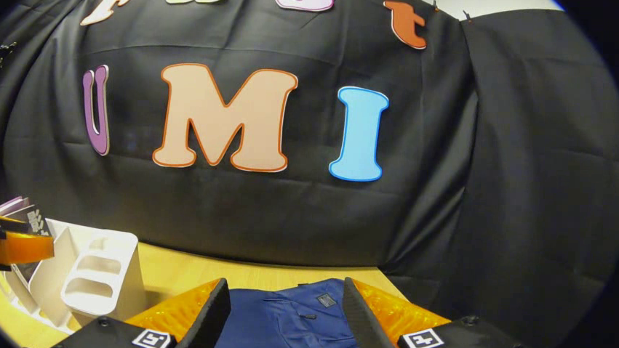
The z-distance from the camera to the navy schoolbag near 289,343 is 11.6 inches.
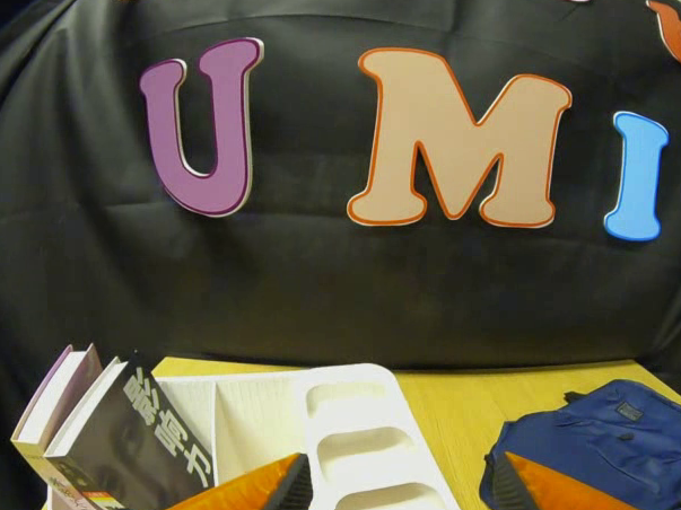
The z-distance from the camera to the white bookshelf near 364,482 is 8.7 inches.
